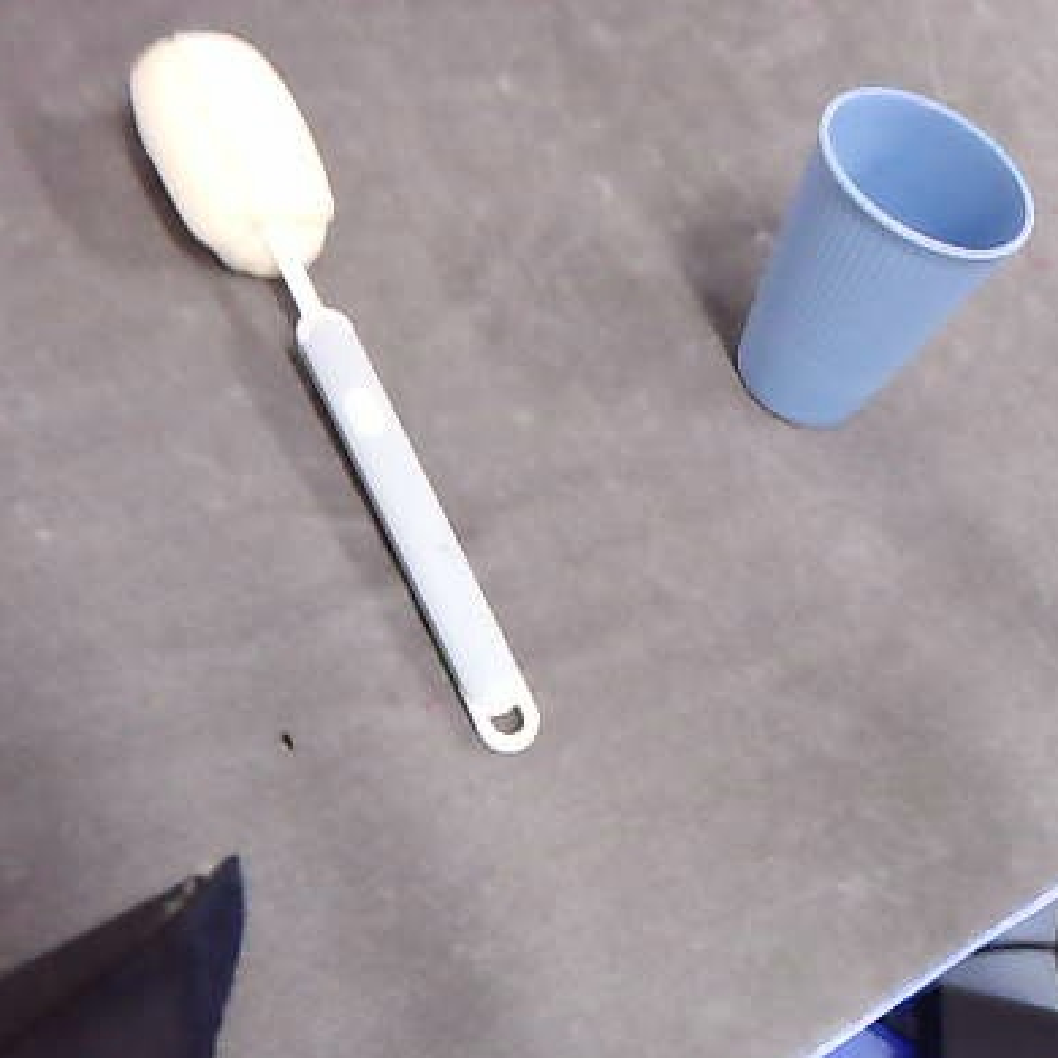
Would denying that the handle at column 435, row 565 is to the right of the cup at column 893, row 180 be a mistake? no
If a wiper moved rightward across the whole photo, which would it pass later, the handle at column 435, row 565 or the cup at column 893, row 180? the cup
